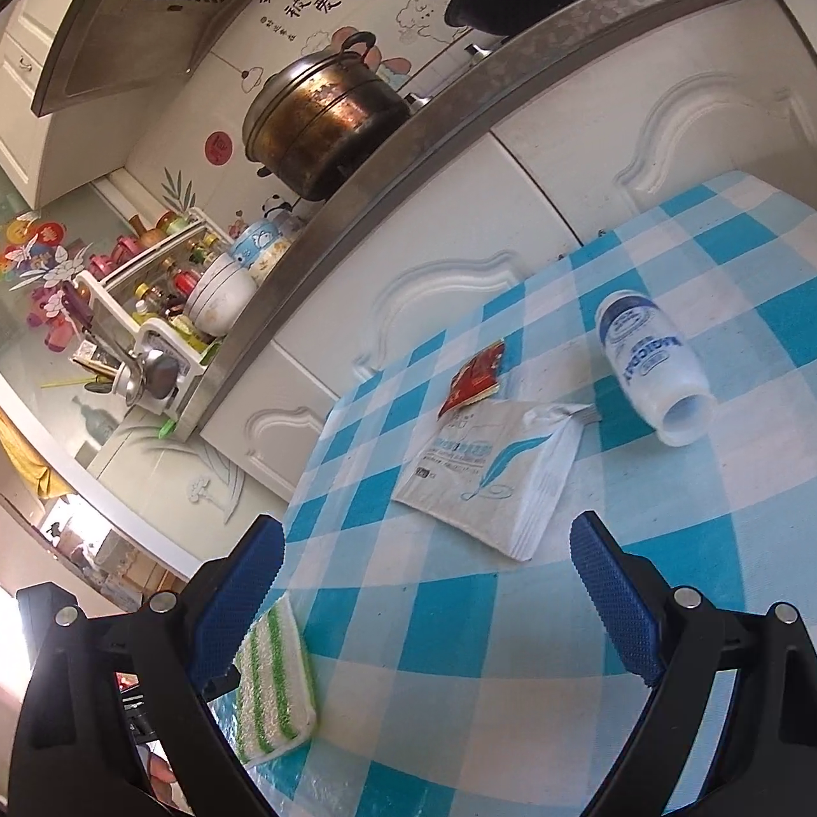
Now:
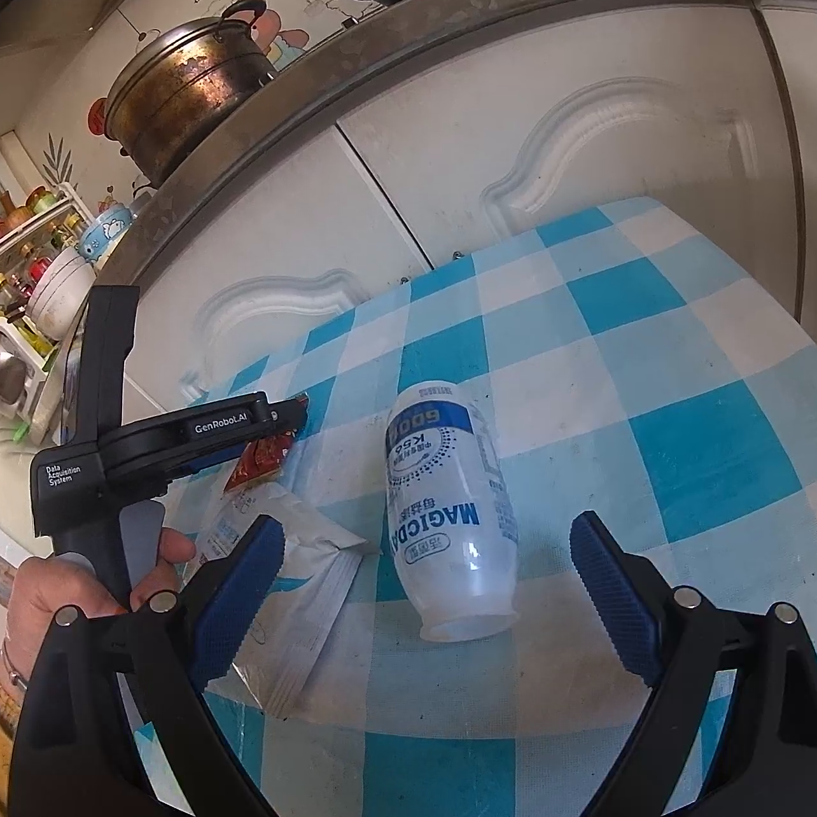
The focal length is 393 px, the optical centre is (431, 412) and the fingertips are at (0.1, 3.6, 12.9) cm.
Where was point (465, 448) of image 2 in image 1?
[661, 315]
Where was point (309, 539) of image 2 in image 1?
[544, 411]
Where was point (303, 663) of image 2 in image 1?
[546, 509]
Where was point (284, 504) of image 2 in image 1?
[505, 406]
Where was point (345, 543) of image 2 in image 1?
[574, 408]
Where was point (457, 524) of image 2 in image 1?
[670, 346]
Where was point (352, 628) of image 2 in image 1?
[583, 476]
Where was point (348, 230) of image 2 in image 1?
[511, 217]
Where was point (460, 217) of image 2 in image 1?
[600, 199]
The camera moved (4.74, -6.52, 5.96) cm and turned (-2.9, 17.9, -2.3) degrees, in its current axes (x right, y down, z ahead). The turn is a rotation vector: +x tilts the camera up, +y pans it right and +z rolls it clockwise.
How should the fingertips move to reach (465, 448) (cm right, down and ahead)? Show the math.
Same point in image 1: (661, 315)
Lens distortion: too large to triangulate
Depth ≈ 12.9 cm
Right of the camera = (x - centre x) · depth / focal length = (465 - 431) · 12.9 / 393 = 1.1 cm
Down from the camera = (y - centre y) · depth / focal length = (448 - 412) · 12.9 / 393 = 1.2 cm
From the fingertips = (right, down, depth) - fingertips = (1.1, 1.2, 12.9) - (0.1, 3.6, 12.9) = (1.0, -2.4, 0.0) cm
Between the fingers? no
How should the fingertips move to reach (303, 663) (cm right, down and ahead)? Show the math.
Same point in image 1: (546, 509)
Lens distortion: too large to triangulate
Depth ≈ 13.2 cm
Right of the camera ≈ -5.3 cm
Down from the camera ≈ 10.4 cm
From the fingertips = (right, down, depth) - fingertips = (-5.3, 10.4, 13.2) - (0.1, 3.6, 12.9) = (-5.4, 6.8, 0.3) cm
Between the fingers? no
